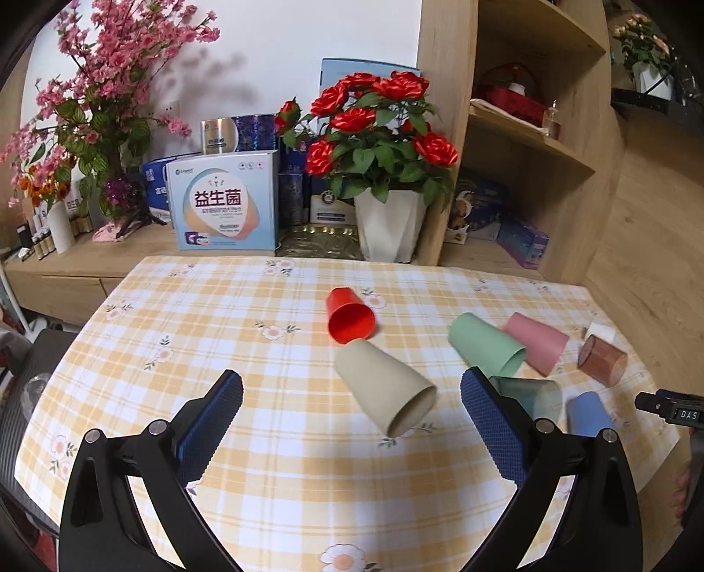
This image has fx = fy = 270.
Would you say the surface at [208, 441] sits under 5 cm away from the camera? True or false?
false
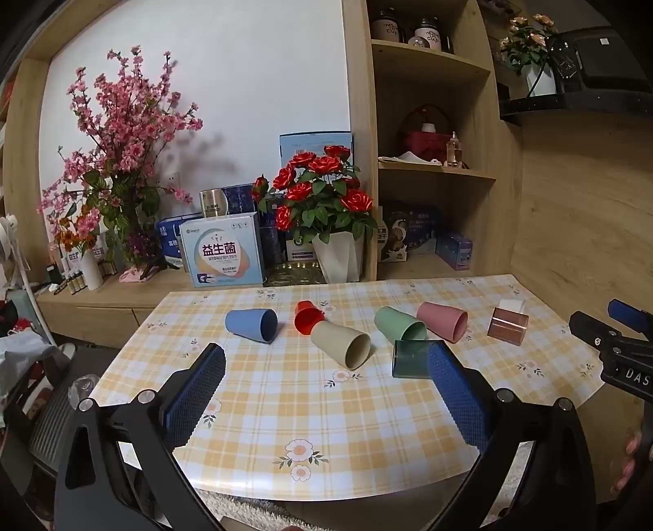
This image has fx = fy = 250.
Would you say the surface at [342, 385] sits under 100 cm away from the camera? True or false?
true
